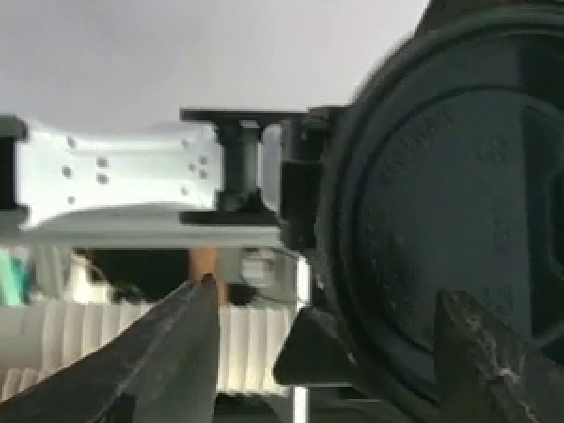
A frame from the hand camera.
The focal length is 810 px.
Work out how far the spot at <532, 375> is from the camera's viewpoint. Answer in m. Roughly is fine. Reply in plain English.
Answer:
That's 0.10 m.
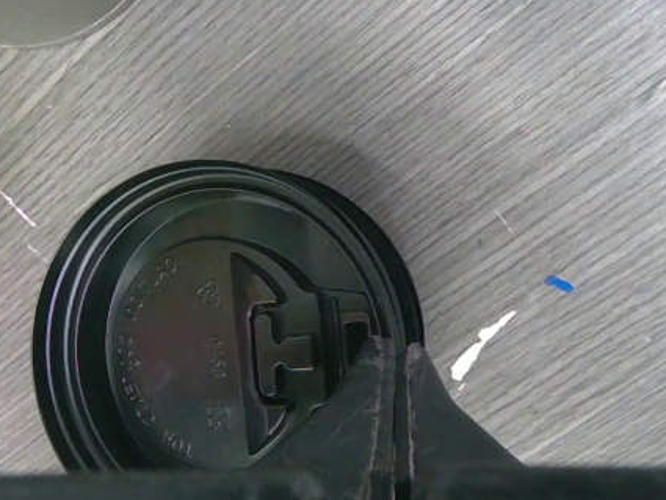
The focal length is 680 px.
Work out how far the spot at <22, 33> is from the camera's viewpoint. Answer in m. Roughly is fine. Reply in plain English.
Answer:
That's 0.19 m.
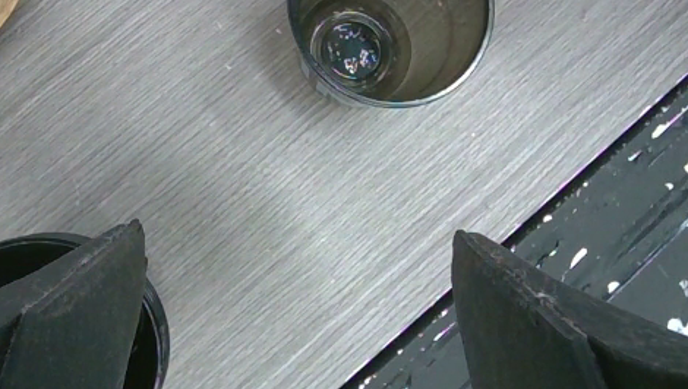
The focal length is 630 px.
Work out how far the spot at <145, 182> is from the camera's viewpoint. Answer in m. Roughly is fine. Reply in plain English.
Answer:
That's 0.33 m.
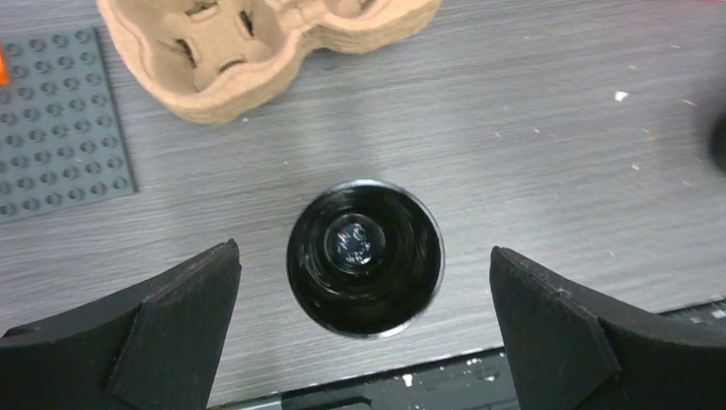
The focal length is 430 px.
Work out how far the spot at <544, 26> is from the camera's viewpoint. Answer in m. Roughly is fine. Reply in plain English.
Answer:
That's 0.35 m.
